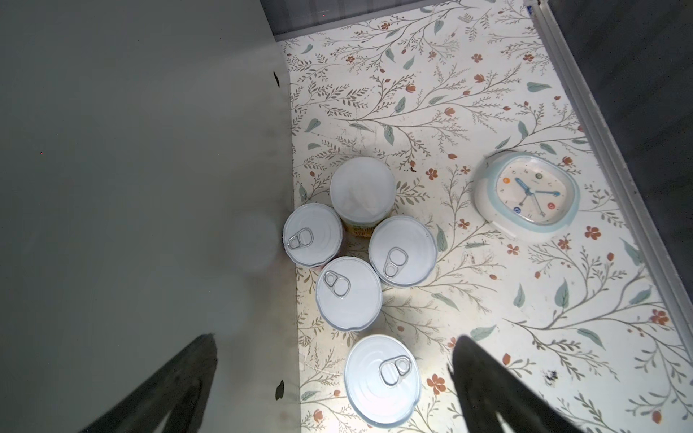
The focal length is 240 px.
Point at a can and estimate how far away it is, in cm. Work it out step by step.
Pixel: (381, 368)
Edge pixels: (345, 386), (419, 376)
Apparent size = √((419 − 345)² + (386 − 376)²) = 75 px
Actual size ≈ 7.3 cm
Depth = focal length × actual size ÷ apparent size = 240 × 7.3 ÷ 75 = 23.4 cm
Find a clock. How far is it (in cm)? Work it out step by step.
Pixel: (525, 193)
Edge pixels: (503, 232), (548, 162)
Apparent size = √((548 − 503)² + (232 − 162)²) = 83 px
Actual size ≈ 9.7 cm
Depth = focal length × actual size ÷ apparent size = 240 × 9.7 ÷ 83 = 28.0 cm
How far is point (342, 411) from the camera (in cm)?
28.6
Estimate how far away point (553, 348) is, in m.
0.270
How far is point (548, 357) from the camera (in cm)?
26.9
